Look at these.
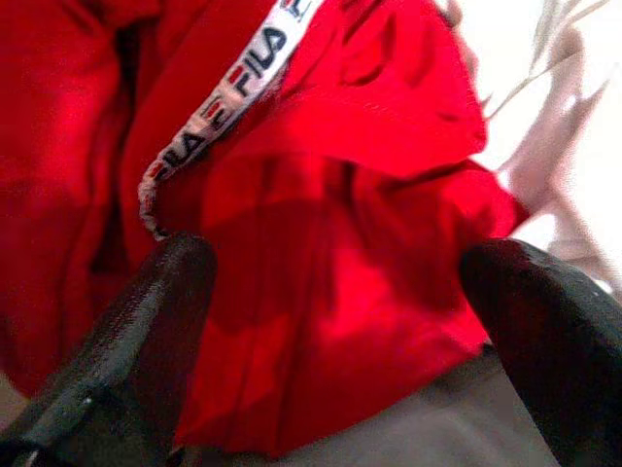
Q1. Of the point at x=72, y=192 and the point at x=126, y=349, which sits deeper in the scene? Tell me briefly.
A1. The point at x=72, y=192 is the more distant one.

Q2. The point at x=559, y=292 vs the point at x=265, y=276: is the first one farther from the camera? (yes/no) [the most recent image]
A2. no

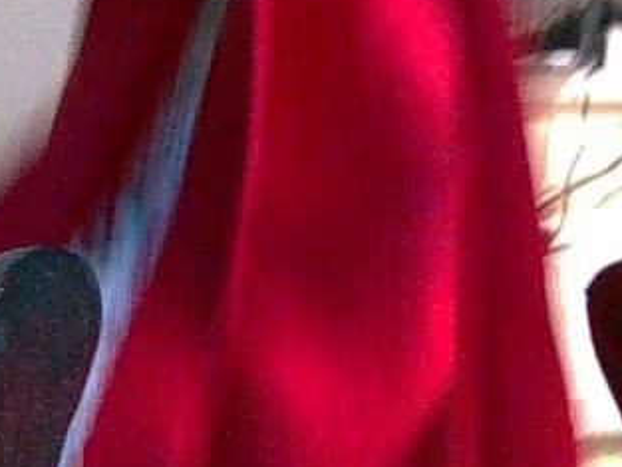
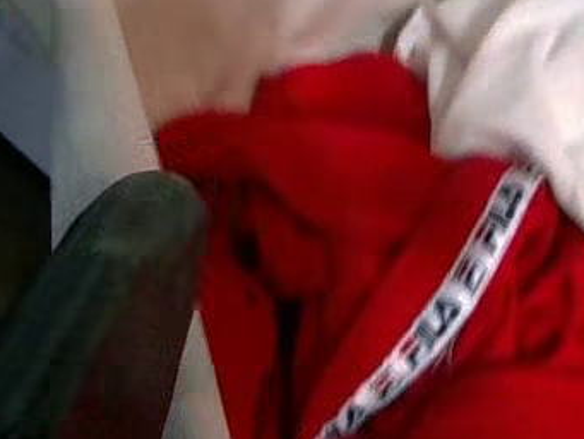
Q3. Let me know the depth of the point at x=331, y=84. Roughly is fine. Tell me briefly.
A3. I'd say 21 centimetres.

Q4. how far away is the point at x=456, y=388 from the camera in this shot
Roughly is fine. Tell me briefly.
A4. Close to 17 centimetres.

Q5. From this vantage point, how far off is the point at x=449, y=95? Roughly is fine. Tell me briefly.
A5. 19 centimetres or so.

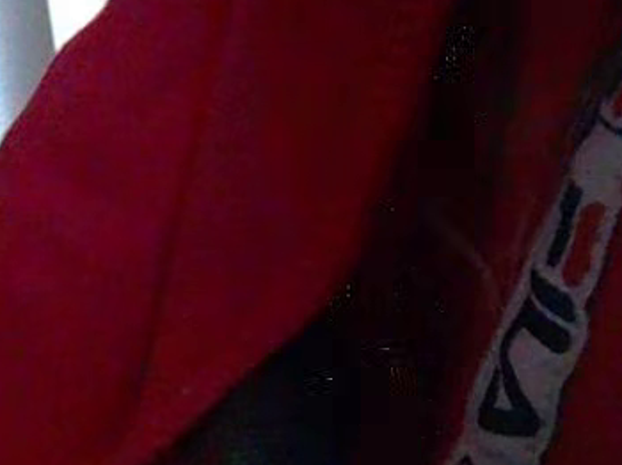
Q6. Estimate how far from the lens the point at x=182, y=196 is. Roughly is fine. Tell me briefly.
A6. I'd say 7 centimetres.

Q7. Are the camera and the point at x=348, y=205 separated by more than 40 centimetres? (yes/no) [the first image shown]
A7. no

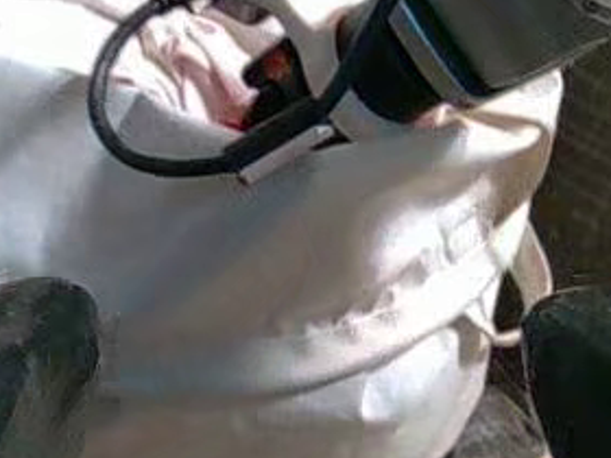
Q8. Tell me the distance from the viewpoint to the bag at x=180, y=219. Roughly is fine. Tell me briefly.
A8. Somewhere near 31 centimetres.

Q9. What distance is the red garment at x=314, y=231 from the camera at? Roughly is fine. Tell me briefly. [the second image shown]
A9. It's 11 centimetres away.

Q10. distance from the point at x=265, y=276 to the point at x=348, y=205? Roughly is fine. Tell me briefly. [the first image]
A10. It's about 4 centimetres.

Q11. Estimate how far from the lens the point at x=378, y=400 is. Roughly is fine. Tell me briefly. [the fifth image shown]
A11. About 41 centimetres.

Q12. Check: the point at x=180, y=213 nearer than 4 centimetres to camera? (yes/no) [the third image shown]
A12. no

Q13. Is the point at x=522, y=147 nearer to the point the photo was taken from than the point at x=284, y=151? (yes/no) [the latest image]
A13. no

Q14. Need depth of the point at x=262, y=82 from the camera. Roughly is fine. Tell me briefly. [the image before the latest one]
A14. 6 centimetres, roughly.

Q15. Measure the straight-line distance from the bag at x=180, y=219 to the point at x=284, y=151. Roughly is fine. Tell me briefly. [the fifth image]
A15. I get 5 centimetres.

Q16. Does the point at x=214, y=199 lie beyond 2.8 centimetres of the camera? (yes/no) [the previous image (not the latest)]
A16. yes

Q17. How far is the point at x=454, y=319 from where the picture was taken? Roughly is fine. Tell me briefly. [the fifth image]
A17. Looks like 42 centimetres.

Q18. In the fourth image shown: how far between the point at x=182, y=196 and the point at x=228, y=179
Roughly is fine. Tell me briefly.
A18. Best guess: 1 centimetre.

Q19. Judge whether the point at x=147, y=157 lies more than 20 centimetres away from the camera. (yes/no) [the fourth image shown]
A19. no

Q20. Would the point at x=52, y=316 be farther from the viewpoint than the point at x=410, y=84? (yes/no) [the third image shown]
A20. no

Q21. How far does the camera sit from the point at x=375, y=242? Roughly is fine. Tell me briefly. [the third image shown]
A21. Depth: 18 centimetres.

